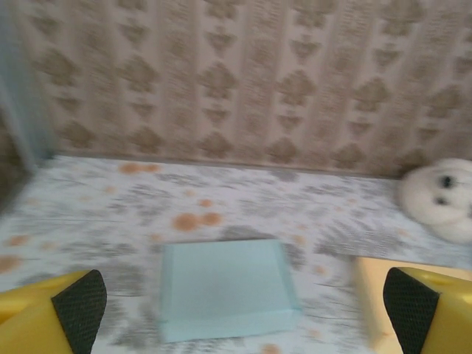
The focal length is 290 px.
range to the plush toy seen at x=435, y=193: 45.7 cm
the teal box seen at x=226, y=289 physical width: 15.1 cm
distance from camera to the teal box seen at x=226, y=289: 32.8 cm
